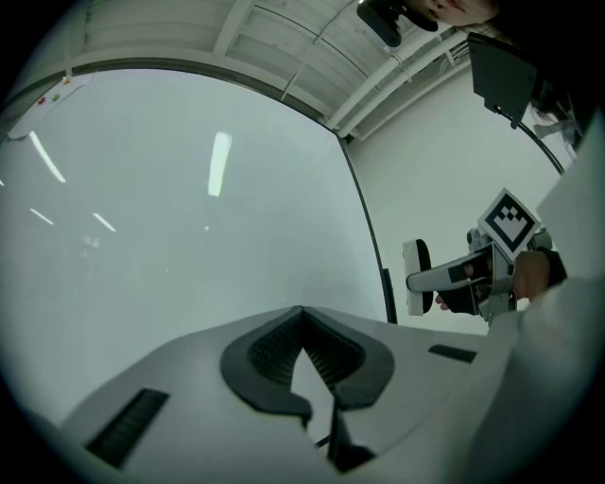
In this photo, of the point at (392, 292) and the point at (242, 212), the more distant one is the point at (392, 292).
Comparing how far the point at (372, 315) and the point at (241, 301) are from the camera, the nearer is the point at (241, 301).
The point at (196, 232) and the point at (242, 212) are 0.072 metres apart.
